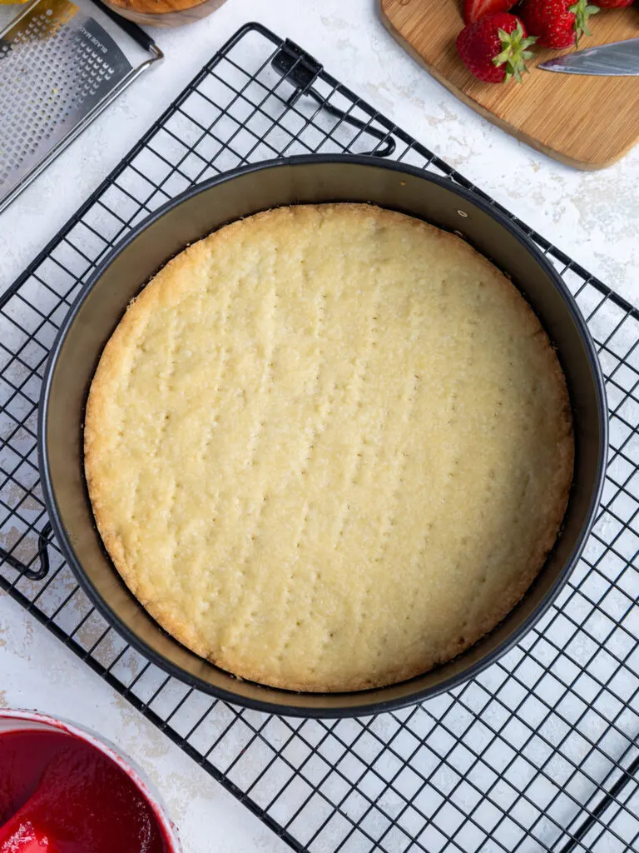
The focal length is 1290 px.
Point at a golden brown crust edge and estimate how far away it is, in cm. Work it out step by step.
Location: (183, 627)
Endpoints: (101, 357), (521, 596)
Size in the image = √((521 - 101)² + (596 - 357)²) = 483 px
Real size ≈ 22.0 cm
Distance from the camera = focal length × real size / size in the image = 1290 × 22.0 / 483 = 58.8 cm
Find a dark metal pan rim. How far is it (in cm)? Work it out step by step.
Location: (331, 696)
Endpoints: (242, 705), (425, 172)
Size in the image = √((425 - 242)² + (705 - 172)²) = 564 px
Real size ≈ 23.4 cm
Distance from the camera = focal length × real size / size in the image = 1290 × 23.4 / 564 = 53.5 cm
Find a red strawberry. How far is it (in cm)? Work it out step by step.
Location: (495, 47)
Endpoints: (457, 47), (532, 52)
Size in the image = √((532 - 457)² + (52 - 47)²) = 75 px
Real size ≈ 3.5 cm
Distance from the camera = focal length × real size / size in the image = 1290 × 3.5 / 75 = 60.2 cm
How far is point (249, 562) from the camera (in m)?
0.58
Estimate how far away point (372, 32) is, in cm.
63.6
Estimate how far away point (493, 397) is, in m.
0.58
